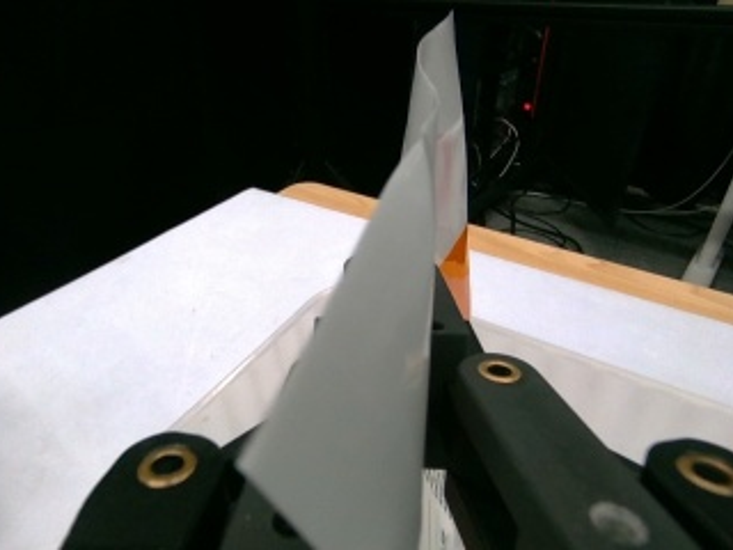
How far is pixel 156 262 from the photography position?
414 millimetres

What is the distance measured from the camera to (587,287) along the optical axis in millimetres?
373

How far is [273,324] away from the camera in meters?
0.345

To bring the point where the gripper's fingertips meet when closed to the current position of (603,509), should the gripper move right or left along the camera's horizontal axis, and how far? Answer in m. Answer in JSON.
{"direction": "right", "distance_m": 0.020}

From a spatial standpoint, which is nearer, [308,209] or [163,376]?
[163,376]

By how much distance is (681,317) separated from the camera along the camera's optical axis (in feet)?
1.123

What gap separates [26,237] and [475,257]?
2.533ft

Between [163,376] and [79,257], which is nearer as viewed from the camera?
[163,376]

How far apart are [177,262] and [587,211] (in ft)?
5.670

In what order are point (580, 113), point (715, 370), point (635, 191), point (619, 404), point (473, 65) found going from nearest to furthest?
point (619, 404), point (715, 370), point (473, 65), point (580, 113), point (635, 191)

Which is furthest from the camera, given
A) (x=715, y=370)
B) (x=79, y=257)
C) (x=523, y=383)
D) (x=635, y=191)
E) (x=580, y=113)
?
(x=635, y=191)

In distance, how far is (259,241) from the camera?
43.7 centimetres

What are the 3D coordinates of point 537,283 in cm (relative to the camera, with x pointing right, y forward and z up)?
(12.8, 38.0, -0.6)

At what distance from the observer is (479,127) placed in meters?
1.690

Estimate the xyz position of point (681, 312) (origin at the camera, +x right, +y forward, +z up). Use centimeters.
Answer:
(21.3, 34.5, -2.6)

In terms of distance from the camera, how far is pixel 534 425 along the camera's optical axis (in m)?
0.062

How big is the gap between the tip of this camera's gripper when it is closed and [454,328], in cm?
3.0

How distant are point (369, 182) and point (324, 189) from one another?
92.4 cm

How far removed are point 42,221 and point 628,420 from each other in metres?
0.924

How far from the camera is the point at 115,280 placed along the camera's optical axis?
0.395m

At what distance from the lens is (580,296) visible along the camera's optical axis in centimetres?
36.4

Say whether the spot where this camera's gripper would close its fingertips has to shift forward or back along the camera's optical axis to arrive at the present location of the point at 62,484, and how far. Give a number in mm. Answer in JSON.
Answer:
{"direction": "forward", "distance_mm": 132}

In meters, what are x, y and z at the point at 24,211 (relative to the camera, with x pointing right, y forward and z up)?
(-0.566, 0.792, 0.104)

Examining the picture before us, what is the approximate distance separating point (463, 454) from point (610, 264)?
0.396 m

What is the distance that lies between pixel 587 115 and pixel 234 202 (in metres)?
1.393

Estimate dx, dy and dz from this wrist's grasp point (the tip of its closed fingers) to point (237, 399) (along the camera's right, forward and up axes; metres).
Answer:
(-0.052, 0.072, -0.040)

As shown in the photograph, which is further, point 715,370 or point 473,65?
point 473,65
